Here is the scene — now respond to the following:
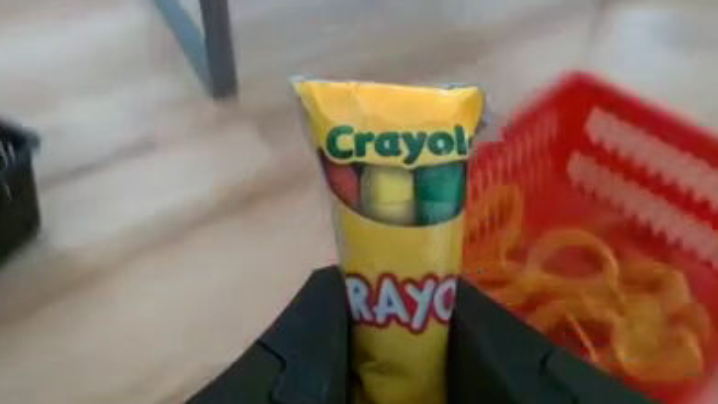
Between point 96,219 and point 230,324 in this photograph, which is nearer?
point 230,324

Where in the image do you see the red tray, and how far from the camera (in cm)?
[625, 259], 26.7 cm

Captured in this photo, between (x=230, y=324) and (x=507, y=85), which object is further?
(x=507, y=85)

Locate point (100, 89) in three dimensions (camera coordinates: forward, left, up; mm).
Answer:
(356, 159, 69)

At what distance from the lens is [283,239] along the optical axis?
280mm

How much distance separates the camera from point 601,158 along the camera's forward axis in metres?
0.28

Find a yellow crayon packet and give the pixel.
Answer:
(393,212)

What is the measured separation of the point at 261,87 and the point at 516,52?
0.17 meters

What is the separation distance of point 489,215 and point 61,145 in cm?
23.3

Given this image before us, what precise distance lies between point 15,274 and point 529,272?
22.8 cm

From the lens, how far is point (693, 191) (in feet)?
0.84

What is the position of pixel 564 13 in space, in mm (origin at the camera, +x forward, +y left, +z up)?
(421, -144, 132)

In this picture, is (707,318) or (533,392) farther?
(707,318)

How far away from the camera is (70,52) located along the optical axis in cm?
38.2

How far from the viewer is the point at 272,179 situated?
307mm

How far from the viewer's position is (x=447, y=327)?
85mm

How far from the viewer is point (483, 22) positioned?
41.3 cm

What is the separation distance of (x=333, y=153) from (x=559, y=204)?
22.7 cm

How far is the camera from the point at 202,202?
29.5 centimetres
